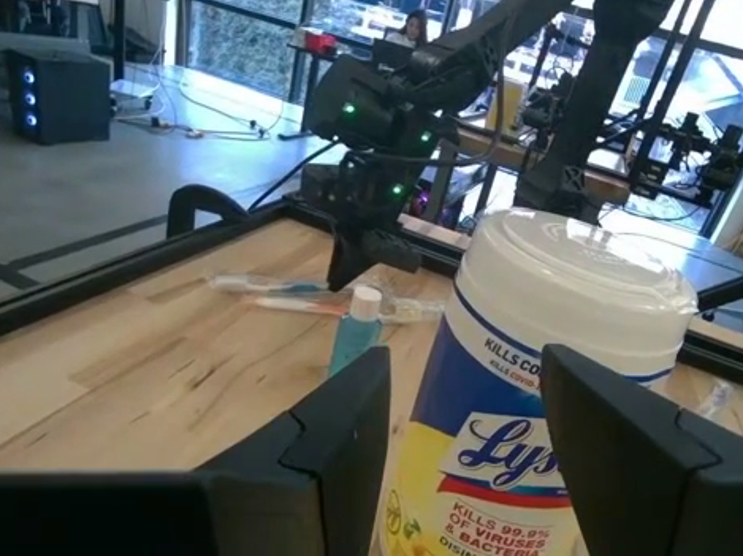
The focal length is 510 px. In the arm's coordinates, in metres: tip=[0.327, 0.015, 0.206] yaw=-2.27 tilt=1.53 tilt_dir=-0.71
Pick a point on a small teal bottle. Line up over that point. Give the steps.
Small teal bottle: at (360, 328)
Where the gripper would land: below the image
Gap right in the image ≈ -0.025 m
Gap up in the image ≈ 0.265 m
Image right, in the arm's axes = (cos(yaw), sin(yaw)) = (cos(-2.27), sin(-2.27)) = (-0.644, -0.765)
Image up, in the arm's axes = (-sin(yaw), cos(yaw)) = (0.765, -0.644)
Move = gap right × image right + gap up × image up = -0.025 × (-0.644, -0.765) + 0.265 × (0.765, -0.644) = (0.219, -0.152) m
Goal = tip + move = (0.327, 0.015) + (0.219, -0.152) = (0.546, -0.137) m
Length of the move = √(0.219² + (-0.152)²) = 0.267 m
Lined up before the move (within 0.02 m)? 0.267 ≥ 0.02, so no
